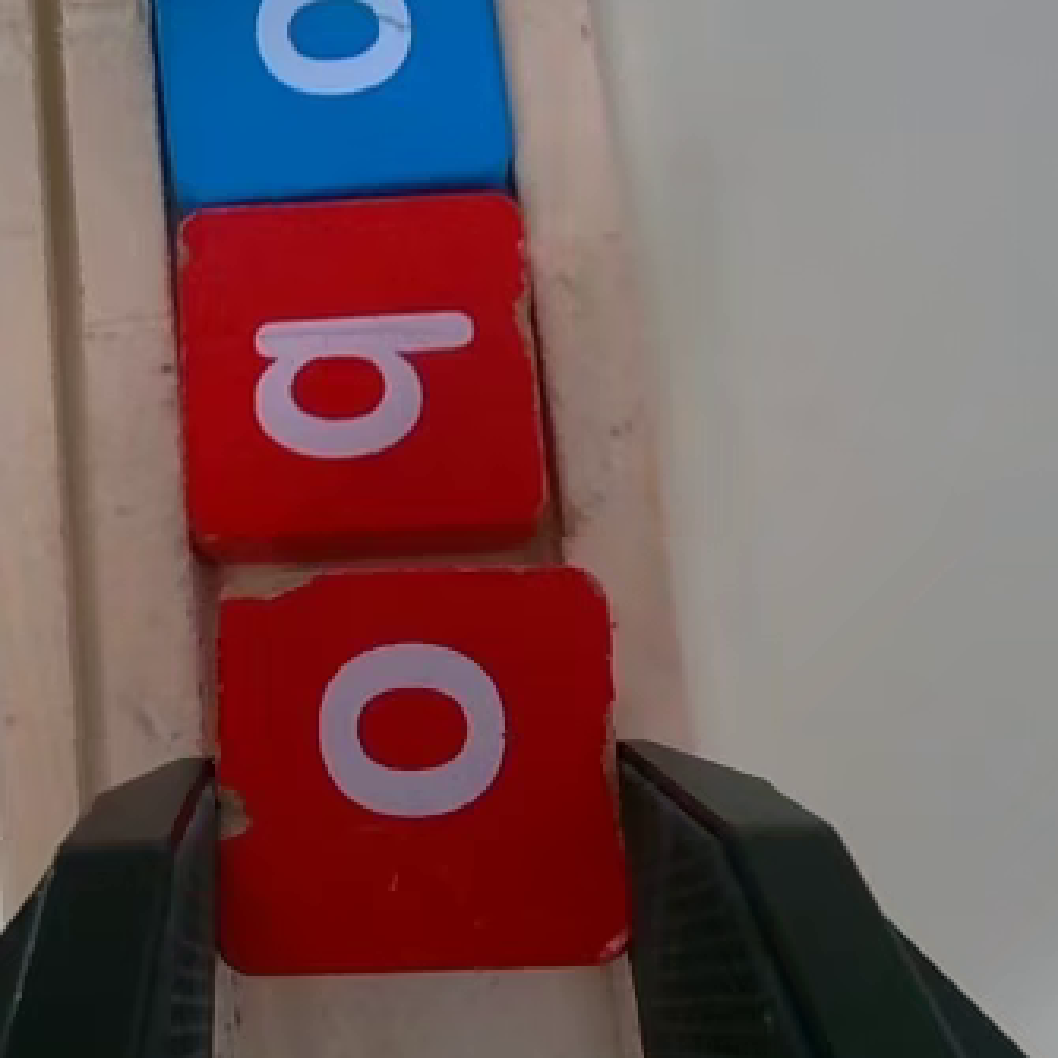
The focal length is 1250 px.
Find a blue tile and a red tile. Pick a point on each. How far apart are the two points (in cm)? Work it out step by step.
Blue tile: pixel (326, 58), depth ≈ 11.6 cm
Red tile: pixel (412, 718), depth ≈ 9.7 cm
Gap across the image ≈ 6.2 cm
Depth gap = 11.6 - 9.7 = 1.9 cm
Straight-line distance = √(gap across the image² + depth gap²) = √(6.2² + 1.9²) = 6.5 cm
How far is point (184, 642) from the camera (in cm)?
11.2
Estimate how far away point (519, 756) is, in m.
0.097
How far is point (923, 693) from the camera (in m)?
0.112
